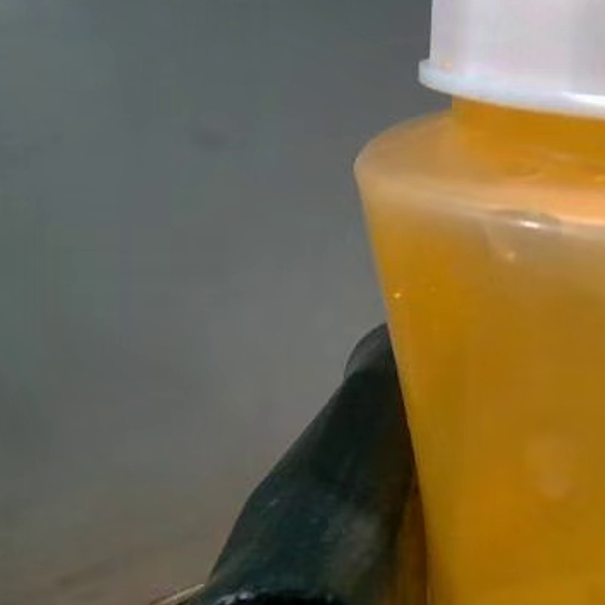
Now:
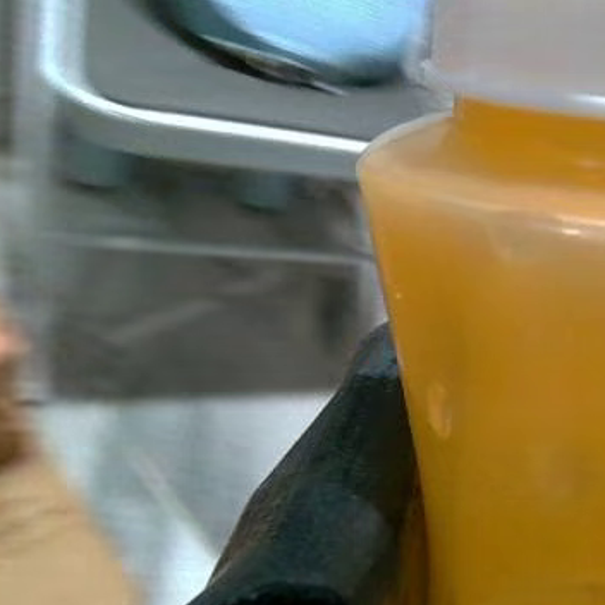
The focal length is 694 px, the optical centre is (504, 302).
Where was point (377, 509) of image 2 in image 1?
on the gripper
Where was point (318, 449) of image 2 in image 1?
on the gripper
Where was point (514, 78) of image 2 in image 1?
moved
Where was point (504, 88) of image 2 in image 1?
moved
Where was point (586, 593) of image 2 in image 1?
moved
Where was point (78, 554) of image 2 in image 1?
out of view
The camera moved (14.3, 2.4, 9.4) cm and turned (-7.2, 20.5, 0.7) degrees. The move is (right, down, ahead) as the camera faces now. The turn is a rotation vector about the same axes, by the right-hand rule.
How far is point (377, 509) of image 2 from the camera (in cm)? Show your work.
Same point in image 1: it moves with the camera, so can't triangulate
Estimated depth ≈ 5.6 cm
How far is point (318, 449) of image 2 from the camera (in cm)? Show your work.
Same point in image 1: it moves with the camera, so can't triangulate
Estimated depth ≈ 6.0 cm
